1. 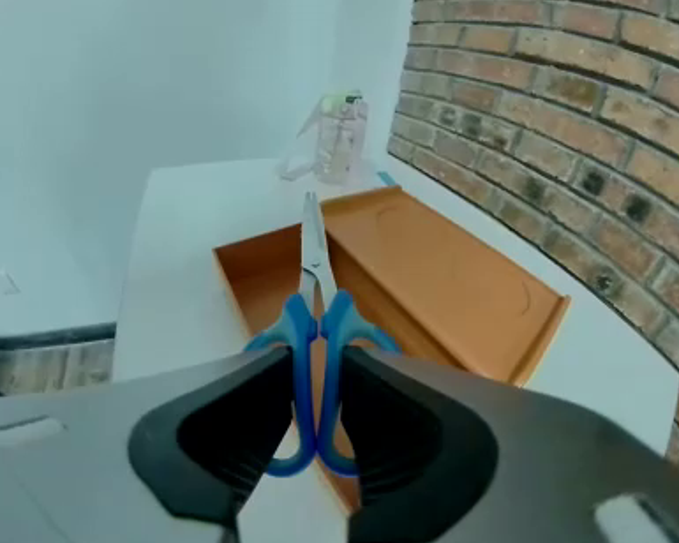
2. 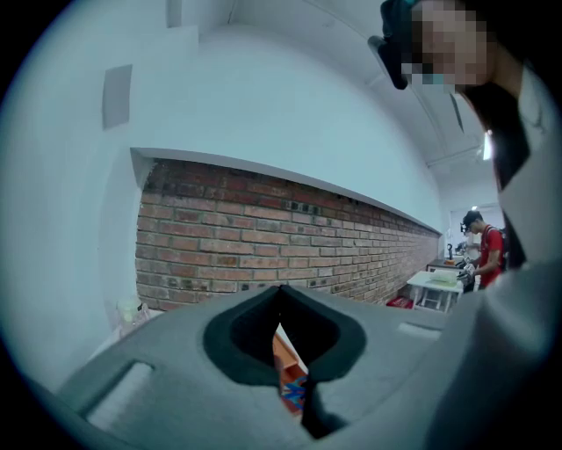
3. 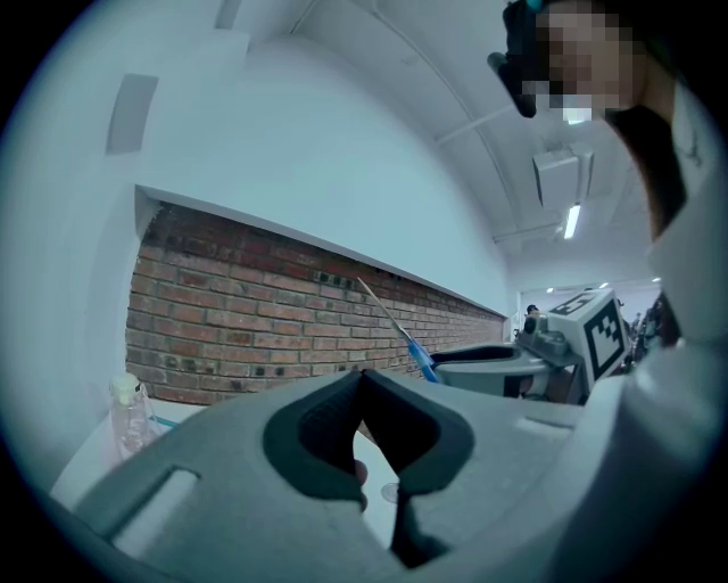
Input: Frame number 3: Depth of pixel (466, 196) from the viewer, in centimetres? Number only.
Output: 200.6
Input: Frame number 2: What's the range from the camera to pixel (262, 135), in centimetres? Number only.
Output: 48.9
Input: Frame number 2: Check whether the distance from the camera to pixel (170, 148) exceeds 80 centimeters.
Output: No
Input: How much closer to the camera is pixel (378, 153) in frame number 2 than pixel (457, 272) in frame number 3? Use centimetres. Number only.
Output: 57.4
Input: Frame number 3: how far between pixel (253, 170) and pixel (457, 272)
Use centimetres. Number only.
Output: 158.7
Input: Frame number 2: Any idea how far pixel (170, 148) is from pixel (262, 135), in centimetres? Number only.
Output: 35.9
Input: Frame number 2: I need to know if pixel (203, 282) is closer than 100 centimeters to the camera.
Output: Yes
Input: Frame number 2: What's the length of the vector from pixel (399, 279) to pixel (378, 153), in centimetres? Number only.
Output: 140.4
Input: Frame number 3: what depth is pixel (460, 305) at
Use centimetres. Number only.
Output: 177.1
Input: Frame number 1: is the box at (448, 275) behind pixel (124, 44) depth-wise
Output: No
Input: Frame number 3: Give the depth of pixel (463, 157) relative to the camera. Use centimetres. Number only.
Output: 176.7
